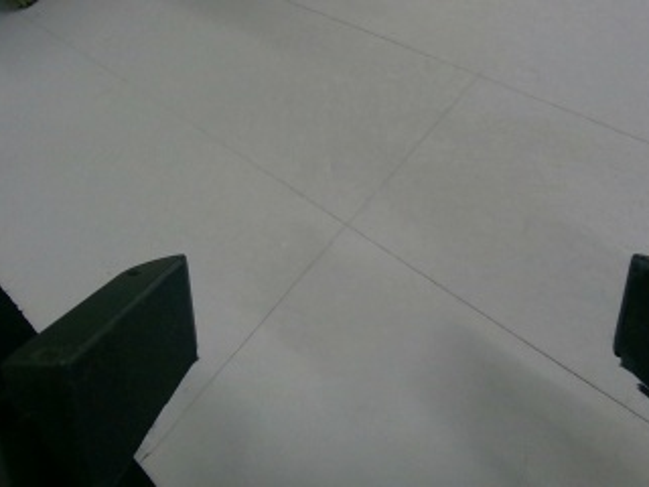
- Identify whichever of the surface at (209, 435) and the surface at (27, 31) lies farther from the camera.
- Between the surface at (209, 435) and the surface at (27, 31), the greater distance from the camera belongs to the surface at (27, 31).
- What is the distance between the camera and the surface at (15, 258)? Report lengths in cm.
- The range from the camera to the surface at (15, 258) is 20.8 cm.
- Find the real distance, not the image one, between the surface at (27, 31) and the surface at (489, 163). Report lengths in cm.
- The real-world distance between the surface at (27, 31) and the surface at (489, 163) is approximately 30.6 cm.
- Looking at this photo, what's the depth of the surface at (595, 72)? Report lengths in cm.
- Measured from the camera, the surface at (595, 72) is 17.8 cm away.
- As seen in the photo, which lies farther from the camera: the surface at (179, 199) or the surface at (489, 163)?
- Of the surface at (179, 199) and the surface at (489, 163), the one farther from the camera is the surface at (179, 199).
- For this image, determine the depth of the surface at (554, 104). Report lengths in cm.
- From the viewpoint of this photo, the surface at (554, 104) is 17.6 cm away.
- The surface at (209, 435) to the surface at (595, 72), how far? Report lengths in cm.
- The direct distance between the surface at (209, 435) and the surface at (595, 72) works out to 20.8 cm.
